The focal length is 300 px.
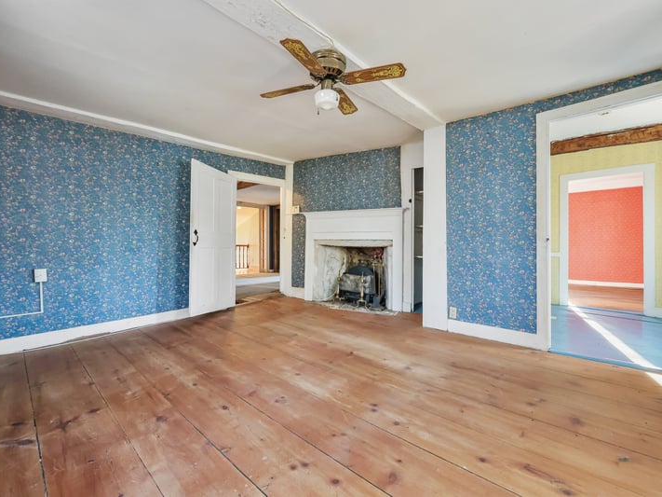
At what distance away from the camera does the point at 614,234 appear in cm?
673

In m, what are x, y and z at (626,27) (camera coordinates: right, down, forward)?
(1.81, -1.35, 1.79)

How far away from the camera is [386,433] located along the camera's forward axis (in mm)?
1523

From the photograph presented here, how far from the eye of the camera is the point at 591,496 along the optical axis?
44.3 inches

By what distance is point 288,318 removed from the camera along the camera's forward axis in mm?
3807

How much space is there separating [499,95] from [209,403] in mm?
3346

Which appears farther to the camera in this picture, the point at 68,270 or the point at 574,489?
the point at 68,270

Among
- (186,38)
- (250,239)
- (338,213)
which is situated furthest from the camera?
(250,239)

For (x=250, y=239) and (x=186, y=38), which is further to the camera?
(x=250, y=239)

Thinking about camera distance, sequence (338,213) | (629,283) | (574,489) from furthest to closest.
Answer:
(629,283), (338,213), (574,489)

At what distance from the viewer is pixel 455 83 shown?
2.45 meters

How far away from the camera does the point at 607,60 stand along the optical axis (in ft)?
6.96

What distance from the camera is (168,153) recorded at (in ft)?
12.4

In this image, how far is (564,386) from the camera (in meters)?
2.02

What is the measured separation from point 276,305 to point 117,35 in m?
3.51

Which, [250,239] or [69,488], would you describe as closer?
[69,488]

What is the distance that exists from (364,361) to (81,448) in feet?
5.88

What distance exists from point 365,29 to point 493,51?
36.8 inches

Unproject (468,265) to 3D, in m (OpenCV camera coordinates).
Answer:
(1.50, 0.18, 3.19)

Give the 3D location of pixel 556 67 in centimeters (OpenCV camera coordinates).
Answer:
(170, -136, 221)

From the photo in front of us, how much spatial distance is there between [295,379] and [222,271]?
96.9 inches

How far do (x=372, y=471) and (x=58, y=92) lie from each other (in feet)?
12.1

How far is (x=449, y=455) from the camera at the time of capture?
4.46 feet
